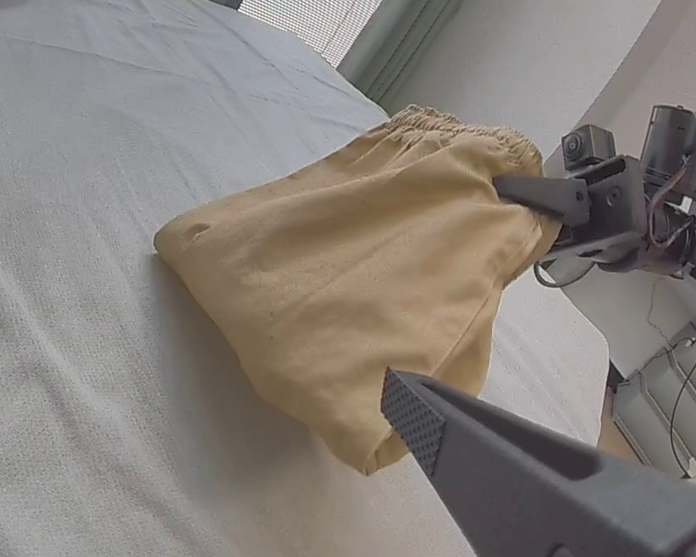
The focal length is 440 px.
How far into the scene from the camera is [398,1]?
163.4cm

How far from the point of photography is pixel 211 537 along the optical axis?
0.744ft

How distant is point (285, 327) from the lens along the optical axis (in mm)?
234

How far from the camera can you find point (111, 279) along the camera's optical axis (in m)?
0.279

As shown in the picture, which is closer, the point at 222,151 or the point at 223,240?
the point at 223,240

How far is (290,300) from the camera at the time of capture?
0.792 feet

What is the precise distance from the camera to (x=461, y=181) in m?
0.272

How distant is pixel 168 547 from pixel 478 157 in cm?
28.1

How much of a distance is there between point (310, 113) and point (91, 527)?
2.631ft

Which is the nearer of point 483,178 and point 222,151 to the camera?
point 483,178

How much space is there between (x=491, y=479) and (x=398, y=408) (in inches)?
1.43

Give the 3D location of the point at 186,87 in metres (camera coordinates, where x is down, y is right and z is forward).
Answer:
(-0.272, -0.220, 0.559)

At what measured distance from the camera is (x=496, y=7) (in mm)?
1827

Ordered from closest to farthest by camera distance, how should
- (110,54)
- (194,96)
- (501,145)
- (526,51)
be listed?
(501,145), (110,54), (194,96), (526,51)

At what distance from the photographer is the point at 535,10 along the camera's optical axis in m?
1.772

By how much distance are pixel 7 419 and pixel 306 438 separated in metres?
0.201

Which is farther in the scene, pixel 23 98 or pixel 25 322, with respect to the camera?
pixel 23 98

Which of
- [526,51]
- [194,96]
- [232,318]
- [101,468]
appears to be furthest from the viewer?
[526,51]

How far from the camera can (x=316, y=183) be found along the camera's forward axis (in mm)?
322

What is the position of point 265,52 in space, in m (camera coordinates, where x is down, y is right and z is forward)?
(-0.574, -0.183, 1.019)

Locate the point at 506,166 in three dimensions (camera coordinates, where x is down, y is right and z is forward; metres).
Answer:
(-0.066, 0.105, 0.288)

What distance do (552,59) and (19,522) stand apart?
7.233 ft

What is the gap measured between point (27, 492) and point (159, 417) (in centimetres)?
9.1
